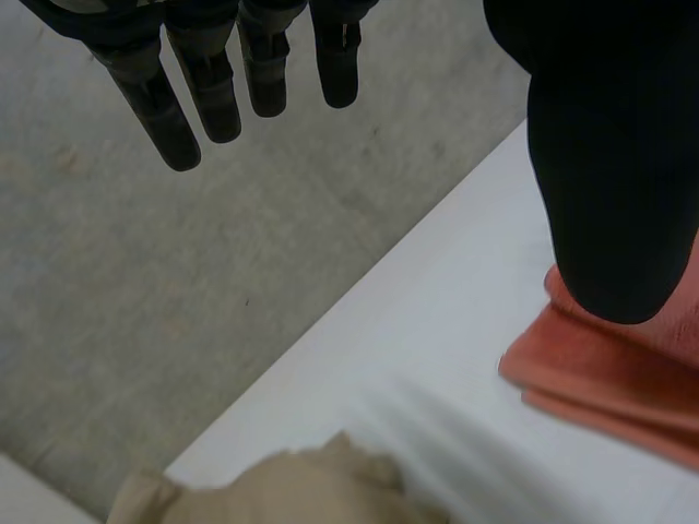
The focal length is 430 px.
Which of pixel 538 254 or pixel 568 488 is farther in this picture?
pixel 538 254

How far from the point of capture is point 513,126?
814 mm

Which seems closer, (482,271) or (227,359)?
(482,271)

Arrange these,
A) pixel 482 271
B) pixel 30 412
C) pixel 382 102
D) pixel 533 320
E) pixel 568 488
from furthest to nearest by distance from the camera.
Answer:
pixel 382 102, pixel 30 412, pixel 482 271, pixel 533 320, pixel 568 488

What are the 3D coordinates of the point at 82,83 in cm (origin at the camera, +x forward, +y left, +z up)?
(56.6, 35.7, 24.3)

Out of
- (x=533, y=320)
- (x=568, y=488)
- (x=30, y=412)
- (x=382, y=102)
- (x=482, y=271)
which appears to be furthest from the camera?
(x=382, y=102)

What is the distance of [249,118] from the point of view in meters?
0.64

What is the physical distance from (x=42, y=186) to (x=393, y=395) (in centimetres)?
52.5

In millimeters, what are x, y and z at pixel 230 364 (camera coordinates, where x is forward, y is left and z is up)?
(659, 184, -152)

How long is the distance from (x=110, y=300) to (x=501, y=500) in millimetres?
555

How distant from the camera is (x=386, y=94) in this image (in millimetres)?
719

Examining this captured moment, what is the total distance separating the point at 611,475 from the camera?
21.7 centimetres

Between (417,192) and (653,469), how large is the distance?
0.59 meters

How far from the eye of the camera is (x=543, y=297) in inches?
14.12

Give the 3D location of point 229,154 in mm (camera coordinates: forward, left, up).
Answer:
(638, 180, 166)

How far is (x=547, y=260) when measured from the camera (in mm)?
396

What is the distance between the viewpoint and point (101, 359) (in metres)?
0.59

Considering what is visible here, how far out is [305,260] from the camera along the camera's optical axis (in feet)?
2.26

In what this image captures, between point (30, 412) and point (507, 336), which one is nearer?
point (507, 336)

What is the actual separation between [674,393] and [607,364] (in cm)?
4.3

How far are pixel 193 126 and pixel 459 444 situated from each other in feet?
1.80

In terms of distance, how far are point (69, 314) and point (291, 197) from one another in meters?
0.35

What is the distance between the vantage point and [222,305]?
649mm
